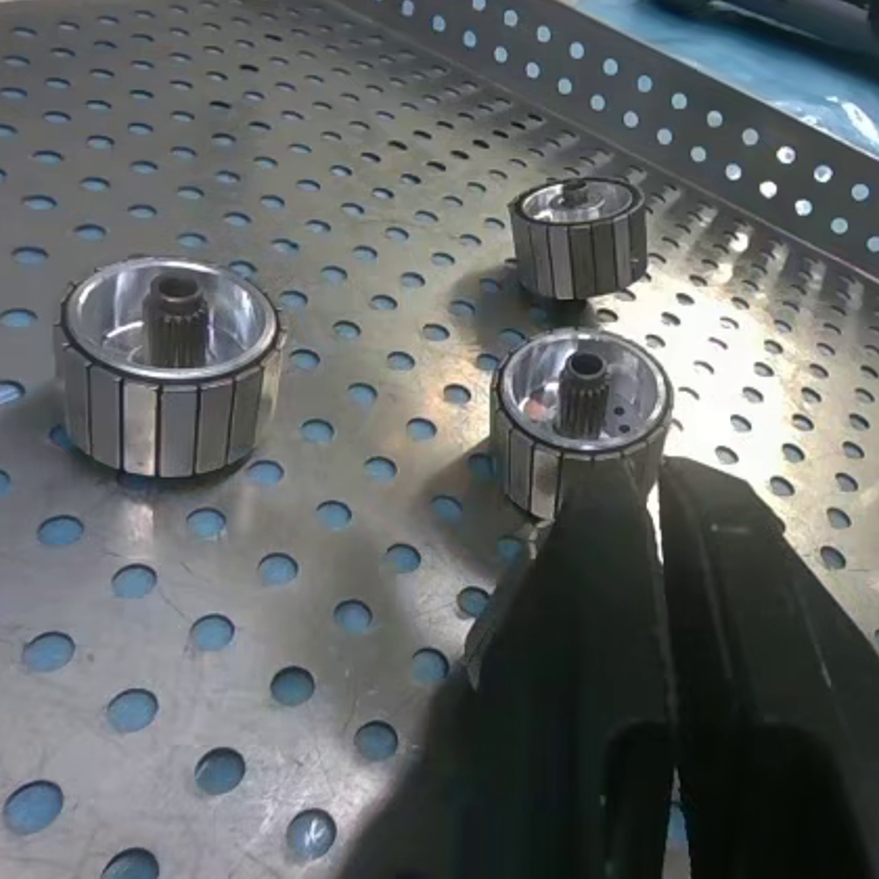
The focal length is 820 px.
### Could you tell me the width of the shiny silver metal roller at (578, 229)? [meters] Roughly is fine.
Probably around 0.03 meters.

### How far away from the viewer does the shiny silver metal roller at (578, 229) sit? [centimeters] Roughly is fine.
The depth is 21 centimeters.

